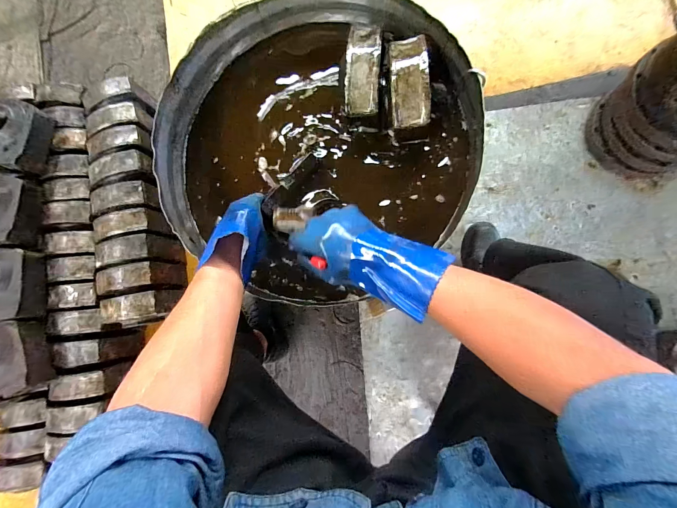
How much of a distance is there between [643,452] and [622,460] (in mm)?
14

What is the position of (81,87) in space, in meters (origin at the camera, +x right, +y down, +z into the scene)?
(-0.782, -0.507, 0.903)

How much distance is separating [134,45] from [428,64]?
3.902ft

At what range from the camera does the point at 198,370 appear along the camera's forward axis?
30.9 cm

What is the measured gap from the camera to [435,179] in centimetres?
55.1

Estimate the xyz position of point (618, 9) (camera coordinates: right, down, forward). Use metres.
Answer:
(0.873, -0.762, 0.926)

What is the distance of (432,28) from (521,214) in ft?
1.85

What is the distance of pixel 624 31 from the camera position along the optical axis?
35.73 inches

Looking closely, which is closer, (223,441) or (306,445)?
(223,441)

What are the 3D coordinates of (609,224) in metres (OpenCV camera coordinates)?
(0.774, -0.085, 0.847)

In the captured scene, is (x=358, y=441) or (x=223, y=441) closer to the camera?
(x=223, y=441)

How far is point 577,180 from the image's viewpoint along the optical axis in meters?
0.86

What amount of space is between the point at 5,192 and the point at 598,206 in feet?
5.37

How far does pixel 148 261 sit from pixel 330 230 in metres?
0.66

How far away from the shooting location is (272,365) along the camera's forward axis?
0.87 m

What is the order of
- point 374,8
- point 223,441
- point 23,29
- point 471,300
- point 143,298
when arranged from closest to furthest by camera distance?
1. point 471,300
2. point 223,441
3. point 374,8
4. point 143,298
5. point 23,29

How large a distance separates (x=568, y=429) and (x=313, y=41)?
2.495 ft

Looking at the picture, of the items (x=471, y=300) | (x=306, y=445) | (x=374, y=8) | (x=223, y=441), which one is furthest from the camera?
(x=374, y=8)

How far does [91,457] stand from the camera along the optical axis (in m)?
0.22

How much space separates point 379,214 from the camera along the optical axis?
22.26 inches

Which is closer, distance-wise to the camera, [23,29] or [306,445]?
[306,445]

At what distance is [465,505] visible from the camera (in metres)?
0.24

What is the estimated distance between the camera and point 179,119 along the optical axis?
59.5 centimetres
